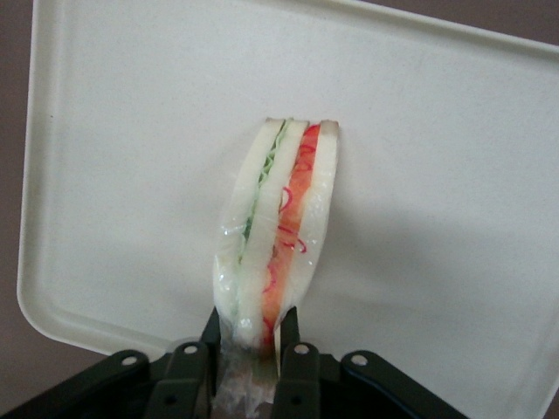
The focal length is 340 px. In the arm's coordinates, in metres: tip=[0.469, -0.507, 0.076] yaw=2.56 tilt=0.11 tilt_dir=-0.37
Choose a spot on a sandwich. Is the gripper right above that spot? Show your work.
Sandwich: pixel (278, 229)
Where the gripper would land: (256, 322)
Gap right in the image ≈ 0.011 m
Gap up in the image ≈ 0.048 m
Image right, in the arm's axes = (cos(yaw), sin(yaw)) = (cos(2.56), sin(2.56)) = (-0.836, 0.549)
Image up, in the arm's axes = (-sin(yaw), cos(yaw)) = (-0.549, -0.836)
Move = gap right * image right + gap up * image up = 0.011 * (-0.836, 0.549) + 0.048 * (-0.549, -0.836) = (-0.036, -0.034) m
Goal = tip + move = (0.469, -0.507) + (-0.036, -0.034) = (0.433, -0.541) m
Length of the move = sqrt((-0.036)^2 + (-0.034)^2) = 0.050 m
Lined up (within 0.02 m)? 0.050 >= 0.02, so no
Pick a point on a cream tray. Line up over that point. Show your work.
Cream tray: pixel (420, 158)
Where the gripper would land: (256, 322)
Gap right in the image ≈ 0.091 m
Gap up in the image ≈ 0.076 m
Image right, in the arm's axes = (cos(yaw), sin(yaw)) = (cos(2.56), sin(2.56)) = (-0.836, 0.549)
Image up, in the arm's axes = (-sin(yaw), cos(yaw)) = (-0.549, -0.836)
Move = gap right * image right + gap up * image up = 0.091 * (-0.836, 0.549) + 0.076 * (-0.549, -0.836) = (-0.118, -0.014) m
Goal = tip + move = (0.469, -0.507) + (-0.118, -0.014) = (0.351, -0.521) m
Length of the move = sqrt((-0.118)^2 + (-0.014)^2) = 0.119 m
Already lined up (within 0.02 m)? 0.119 >= 0.02, so no
